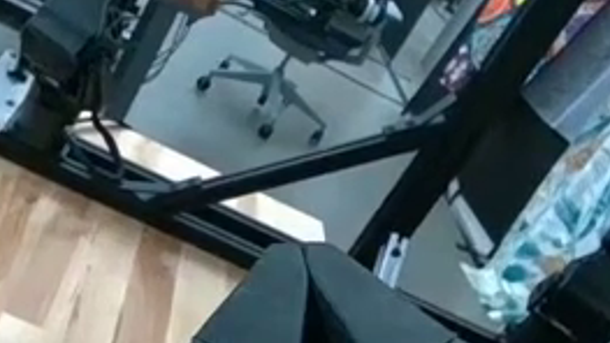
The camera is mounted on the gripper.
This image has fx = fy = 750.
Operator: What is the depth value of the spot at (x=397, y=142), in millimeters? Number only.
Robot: 746
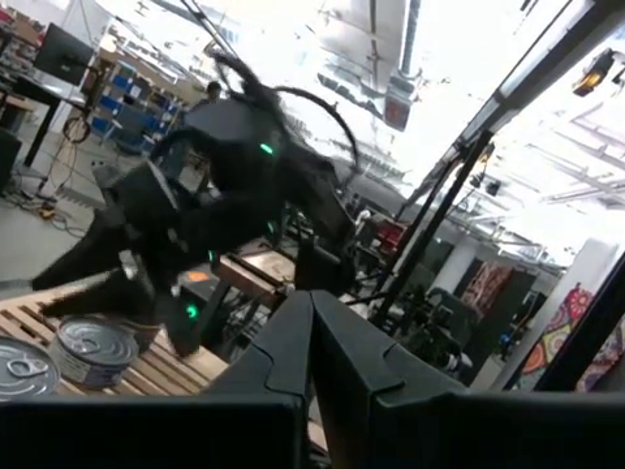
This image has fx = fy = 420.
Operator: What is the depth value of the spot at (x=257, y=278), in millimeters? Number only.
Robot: 1959
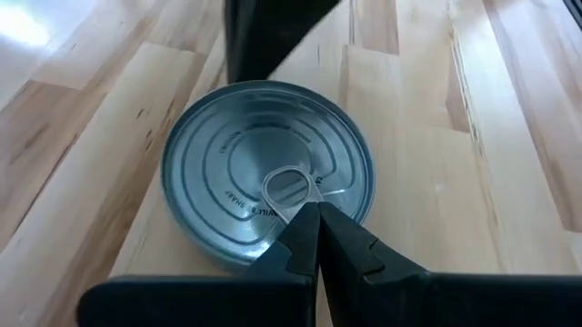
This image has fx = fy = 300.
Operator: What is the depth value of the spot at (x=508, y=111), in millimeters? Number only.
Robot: 176
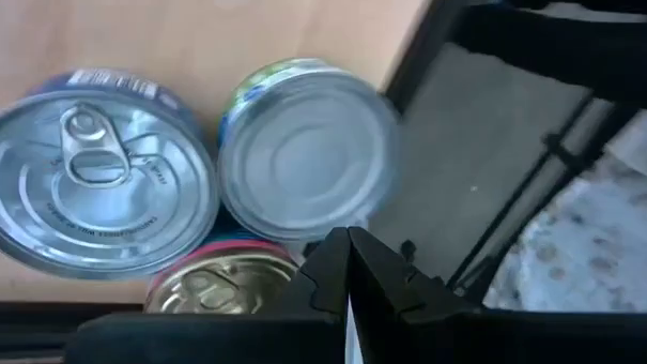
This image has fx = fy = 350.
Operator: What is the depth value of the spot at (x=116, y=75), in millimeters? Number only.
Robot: 136
